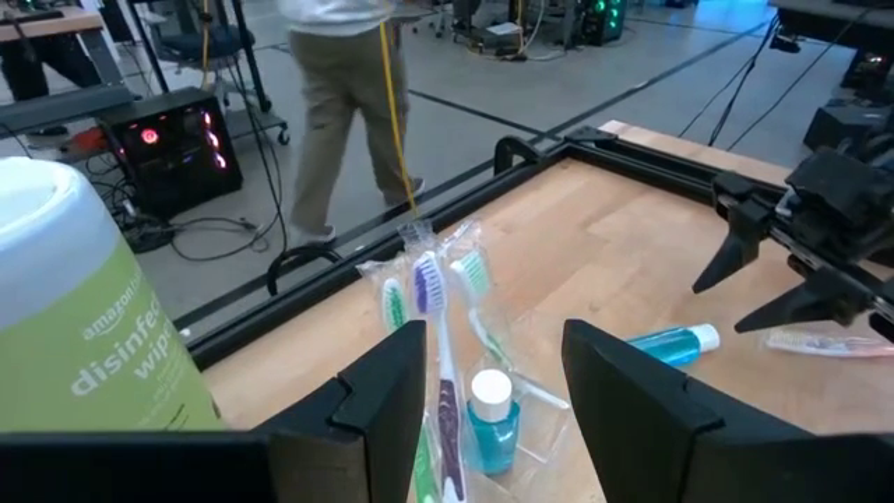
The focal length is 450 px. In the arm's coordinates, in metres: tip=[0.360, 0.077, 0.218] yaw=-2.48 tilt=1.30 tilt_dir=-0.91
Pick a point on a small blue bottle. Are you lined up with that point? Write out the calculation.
Small blue bottle: at (495, 411)
Where the gripper would land if lowered straight down: below the picture
Gap right in the picture ≈ 0.017 m
Gap up in the picture ≈ 0.078 m
Picture right, in the arm's axes = (cos(yaw), sin(yaw)) = (cos(-2.48), sin(-2.48)) = (-0.789, -0.614)
Picture up, in the arm's axes = (-sin(yaw), cos(yaw)) = (0.614, -0.789)
Move = gap right × picture right + gap up × picture up = 0.017 × (-0.789, -0.614) + 0.078 × (0.614, -0.789) = (0.034, -0.072) m
Goal = tip + move = (0.360, 0.077) + (0.034, -0.072) = (0.394, 0.005) m
Distance to move = √(0.034² + (-0.072)²) = 0.080 m
Lined up (within 0.02 m)? 0.080 ≥ 0.02, so no
